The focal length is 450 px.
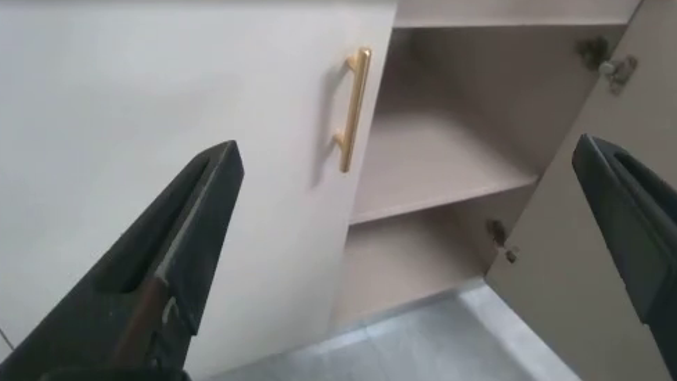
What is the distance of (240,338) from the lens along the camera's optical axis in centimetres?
71.3

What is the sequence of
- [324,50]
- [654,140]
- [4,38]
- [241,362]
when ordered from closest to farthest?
[4,38]
[324,50]
[654,140]
[241,362]

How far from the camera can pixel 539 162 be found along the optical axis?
0.731 meters

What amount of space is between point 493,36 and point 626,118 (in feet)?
0.977

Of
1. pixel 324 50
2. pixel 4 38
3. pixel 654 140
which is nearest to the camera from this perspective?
pixel 4 38

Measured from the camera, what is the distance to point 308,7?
1.206 feet

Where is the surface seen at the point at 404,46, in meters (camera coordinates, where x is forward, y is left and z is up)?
(0.999, -0.151, 0.327)

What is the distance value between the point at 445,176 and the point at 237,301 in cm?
36.1

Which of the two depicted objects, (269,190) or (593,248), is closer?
(269,190)

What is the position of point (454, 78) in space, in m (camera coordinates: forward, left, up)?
(0.904, -0.240, 0.232)

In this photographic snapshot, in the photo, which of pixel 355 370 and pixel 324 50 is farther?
pixel 355 370

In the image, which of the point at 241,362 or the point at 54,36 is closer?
the point at 54,36

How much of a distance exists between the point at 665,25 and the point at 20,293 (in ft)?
2.539

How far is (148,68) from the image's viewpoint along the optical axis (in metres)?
0.359

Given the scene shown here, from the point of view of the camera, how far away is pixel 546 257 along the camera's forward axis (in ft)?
2.484

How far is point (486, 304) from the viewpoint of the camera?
3.499 feet

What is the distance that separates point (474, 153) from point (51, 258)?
611mm

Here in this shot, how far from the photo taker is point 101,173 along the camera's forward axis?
0.412 meters

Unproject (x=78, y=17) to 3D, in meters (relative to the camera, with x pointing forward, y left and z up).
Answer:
(0.315, 0.176, 0.118)

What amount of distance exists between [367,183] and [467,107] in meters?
0.330

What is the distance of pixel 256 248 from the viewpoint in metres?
0.569

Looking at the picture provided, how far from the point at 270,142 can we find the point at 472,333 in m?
0.763

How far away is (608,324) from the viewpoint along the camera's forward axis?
2.273ft
